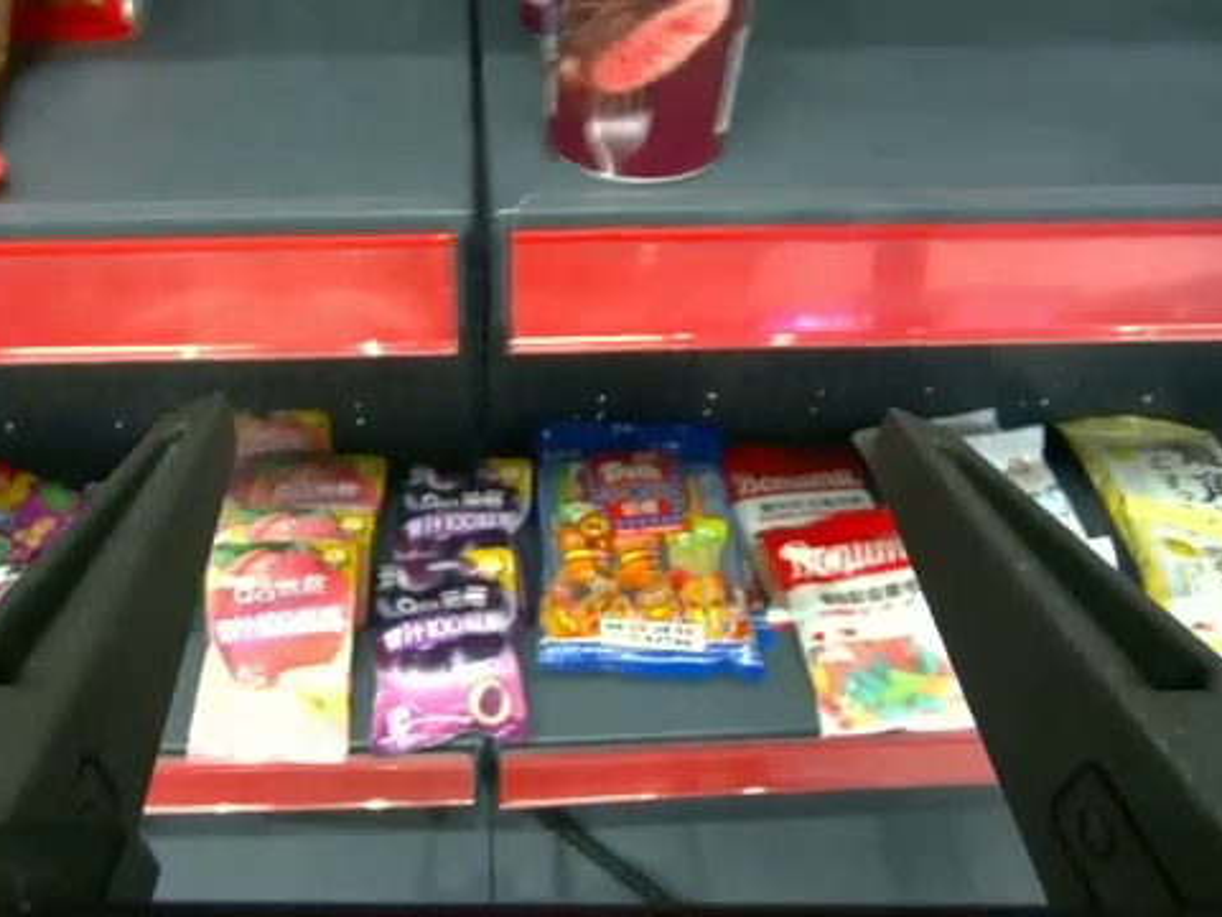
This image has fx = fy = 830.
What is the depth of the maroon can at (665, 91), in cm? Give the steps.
True span ~ 5.9 cm
Opposite edges: (548, 91), (731, 91)
Apparent span = 731 - 548 = 183 px
Distance = focal length * true span / apparent span = 830 * 5.9 / 183 = 26.8 cm
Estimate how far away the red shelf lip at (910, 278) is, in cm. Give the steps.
True span ~ 3.9 cm
Opposite edges: (910, 225), (912, 345)
Apparent span = sqrt((912 - 910)**2 + (345 - 225)**2) = 120 px
Distance = focal length * true span / apparent span = 830 * 3.9 / 120 = 27.0 cm
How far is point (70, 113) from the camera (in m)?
0.319
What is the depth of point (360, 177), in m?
0.281
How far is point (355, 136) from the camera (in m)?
0.304
